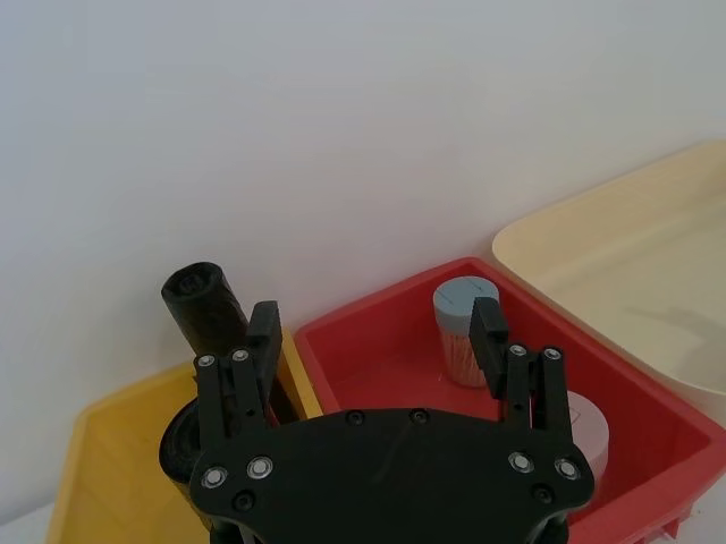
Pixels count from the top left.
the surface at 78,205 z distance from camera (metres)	0.29
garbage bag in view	yes
